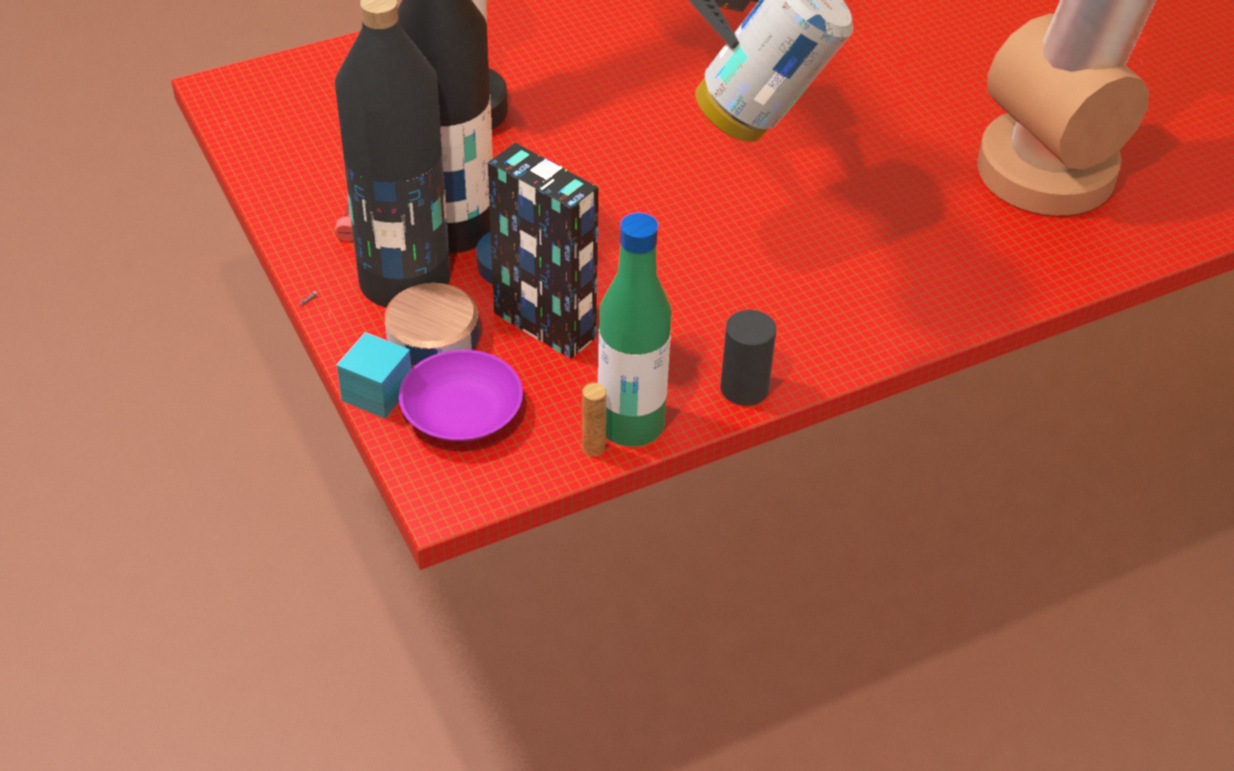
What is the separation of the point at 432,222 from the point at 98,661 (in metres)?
1.047

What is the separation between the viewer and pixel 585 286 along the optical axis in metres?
1.516

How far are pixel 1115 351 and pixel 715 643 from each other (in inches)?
34.77

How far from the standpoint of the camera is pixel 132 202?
293.2 cm

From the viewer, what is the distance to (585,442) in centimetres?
147.1

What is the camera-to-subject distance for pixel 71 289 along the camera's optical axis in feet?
9.118

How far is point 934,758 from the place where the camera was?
2.207 meters

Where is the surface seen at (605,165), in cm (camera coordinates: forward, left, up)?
(175.6, 1.1, 22.8)

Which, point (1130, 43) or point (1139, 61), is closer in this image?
point (1130, 43)

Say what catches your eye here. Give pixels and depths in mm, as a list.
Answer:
- block (373, 374): 1479 mm
- cylinder (594, 419): 1445 mm

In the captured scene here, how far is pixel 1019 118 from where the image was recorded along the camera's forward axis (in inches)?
66.45

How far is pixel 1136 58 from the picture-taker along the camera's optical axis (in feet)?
6.257

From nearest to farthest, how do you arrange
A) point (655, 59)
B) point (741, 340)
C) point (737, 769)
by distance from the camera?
point (741, 340)
point (655, 59)
point (737, 769)

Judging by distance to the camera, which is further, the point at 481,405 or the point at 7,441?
the point at 7,441

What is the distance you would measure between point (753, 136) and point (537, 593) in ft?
3.752

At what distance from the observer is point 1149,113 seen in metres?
1.838

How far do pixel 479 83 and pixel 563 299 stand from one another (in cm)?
21.2

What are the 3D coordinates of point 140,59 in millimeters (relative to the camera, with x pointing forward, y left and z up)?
(3218, 904, 619)
